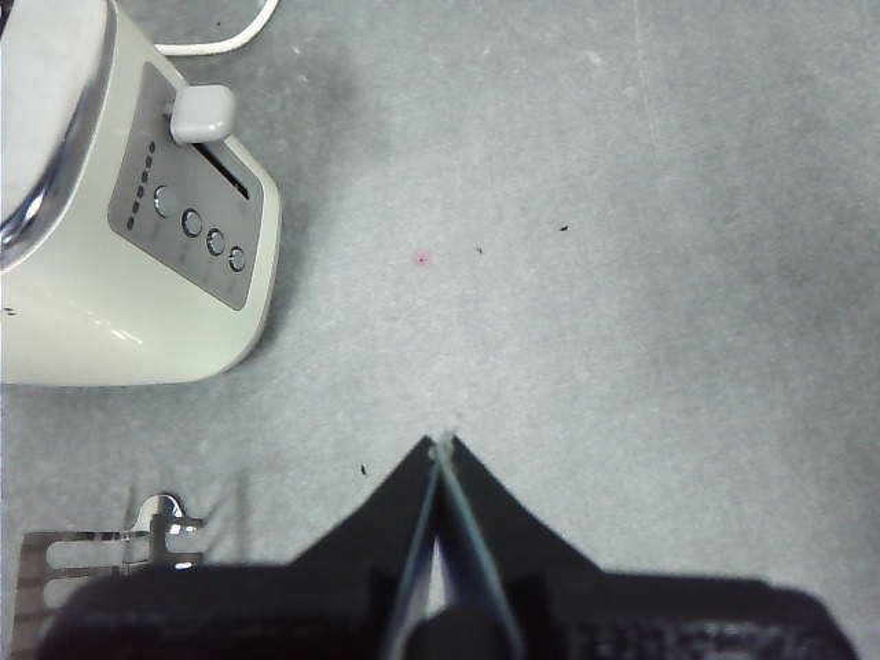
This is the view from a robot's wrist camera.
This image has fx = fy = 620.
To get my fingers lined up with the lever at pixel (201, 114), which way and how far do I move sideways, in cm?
11.0 centimeters to the left.
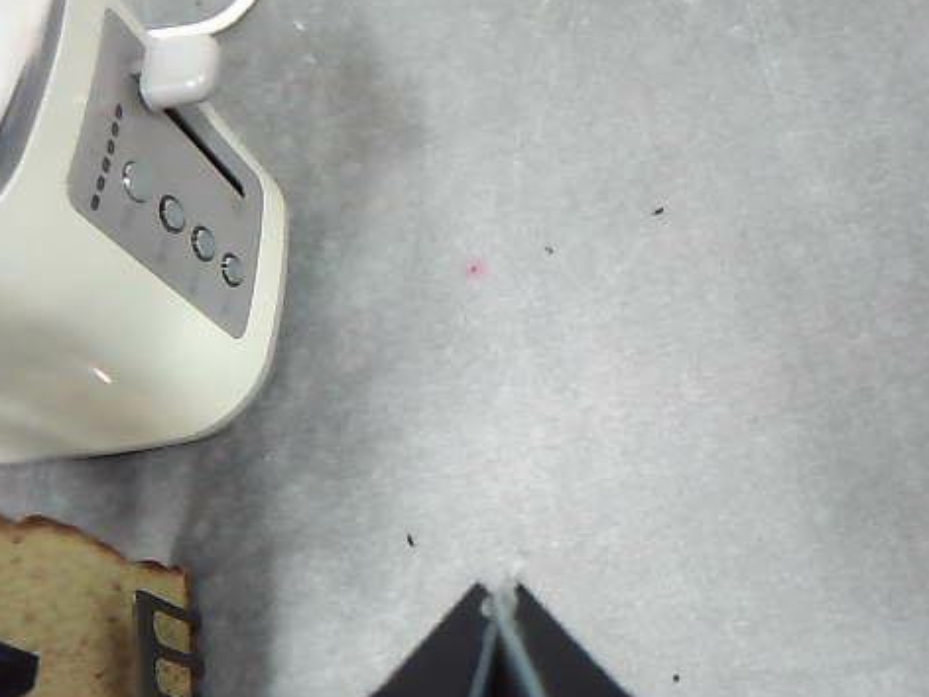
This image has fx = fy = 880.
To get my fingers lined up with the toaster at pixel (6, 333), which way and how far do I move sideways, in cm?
17.0 centimeters to the left.
